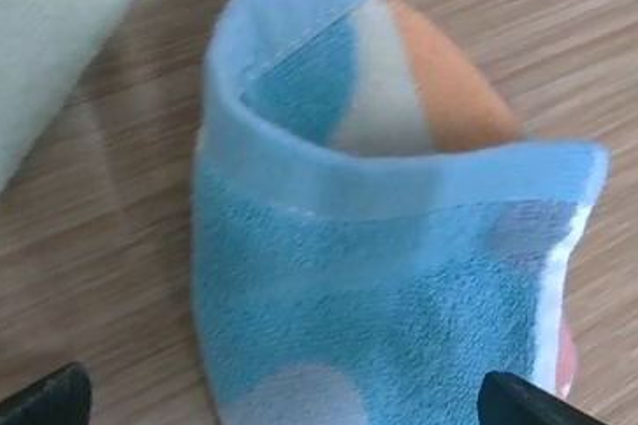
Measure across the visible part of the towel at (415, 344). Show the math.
True span: about 8.9 cm
Endpoints: (194, 309), (555, 367)
Span in pixels = sqrt((555 - 194)^2 + (367 - 309)^2) = 366 px
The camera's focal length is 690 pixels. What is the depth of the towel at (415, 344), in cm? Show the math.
Distance = focal length * true span / span in pixels = 690 * 8.9 / 366 = 16.8 cm
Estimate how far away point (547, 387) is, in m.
0.172
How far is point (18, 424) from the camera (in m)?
0.109
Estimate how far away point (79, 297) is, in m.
0.148
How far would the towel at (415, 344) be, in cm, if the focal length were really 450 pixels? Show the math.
Distance = focal length * true span / span in pixels = 450 * 8.9 / 366 = 10.9 cm
